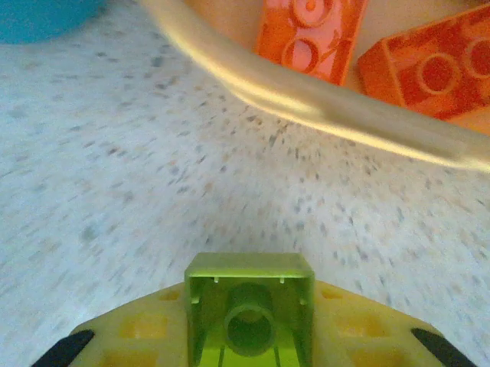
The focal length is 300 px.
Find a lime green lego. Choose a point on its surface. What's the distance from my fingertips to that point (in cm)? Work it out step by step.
Where the fingertips would meet: pixel (250, 297), depth ≈ 9.3 cm
Lime green lego: pixel (249, 301), depth ≈ 7.7 cm
Ahead = object depth − fingertip depth = 7.7 − 9.3 = -1.6 cm
Right of the fingertips ≈ -0.1 cm
Down from the fingertips ≈ -0.5 cm
Straight-line distance = √(ahead² + right² + down²) = √((-1.6)² + (-0.1)² + (-0.5)²) = 1.7 cm
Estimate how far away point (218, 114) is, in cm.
11.8
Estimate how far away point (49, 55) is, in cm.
11.6
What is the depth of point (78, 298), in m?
0.119
